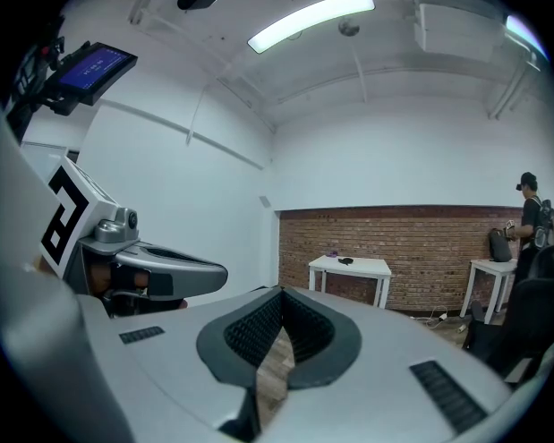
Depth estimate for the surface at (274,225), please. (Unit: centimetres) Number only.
230.8
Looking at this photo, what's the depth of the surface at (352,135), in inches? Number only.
62.2
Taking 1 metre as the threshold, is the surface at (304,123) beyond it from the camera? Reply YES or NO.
YES
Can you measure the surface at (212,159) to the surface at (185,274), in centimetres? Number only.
178.9
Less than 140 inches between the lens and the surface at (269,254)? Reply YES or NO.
YES
